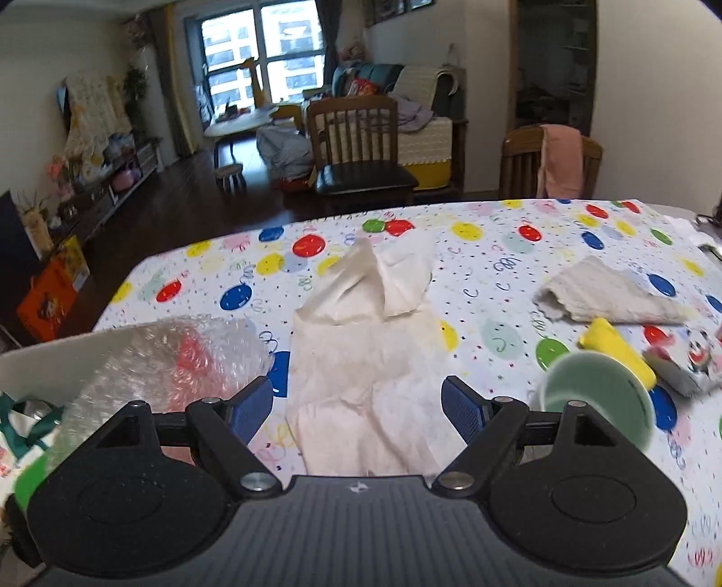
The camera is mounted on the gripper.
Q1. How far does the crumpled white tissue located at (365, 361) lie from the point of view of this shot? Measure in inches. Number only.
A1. 11.4

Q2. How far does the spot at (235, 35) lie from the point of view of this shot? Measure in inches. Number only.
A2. 129.1

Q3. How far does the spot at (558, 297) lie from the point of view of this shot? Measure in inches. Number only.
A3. 11.8

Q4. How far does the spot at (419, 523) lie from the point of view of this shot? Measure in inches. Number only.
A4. 1.9

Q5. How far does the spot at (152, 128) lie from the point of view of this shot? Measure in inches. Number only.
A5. 128.9

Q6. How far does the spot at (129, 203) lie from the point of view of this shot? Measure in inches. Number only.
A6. 111.2

